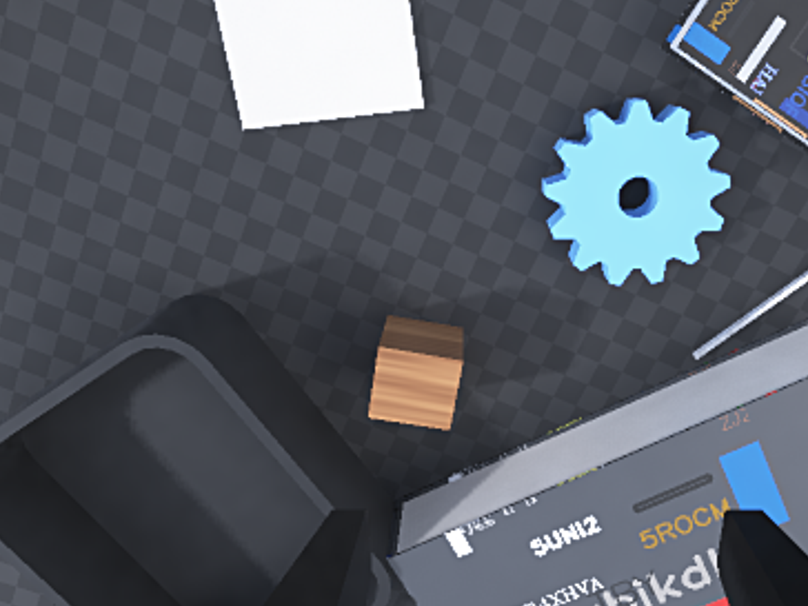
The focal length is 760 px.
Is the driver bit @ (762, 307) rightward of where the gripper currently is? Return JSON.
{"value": true}
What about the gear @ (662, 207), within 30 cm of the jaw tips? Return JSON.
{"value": true}
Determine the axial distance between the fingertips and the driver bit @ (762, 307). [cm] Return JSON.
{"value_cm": 13.2}
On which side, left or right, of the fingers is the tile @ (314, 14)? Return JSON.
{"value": "left"}
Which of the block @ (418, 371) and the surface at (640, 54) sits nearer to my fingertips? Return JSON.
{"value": "block @ (418, 371)"}
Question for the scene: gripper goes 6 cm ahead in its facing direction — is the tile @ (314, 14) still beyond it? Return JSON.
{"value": true}
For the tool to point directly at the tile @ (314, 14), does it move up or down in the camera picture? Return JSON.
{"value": "up"}
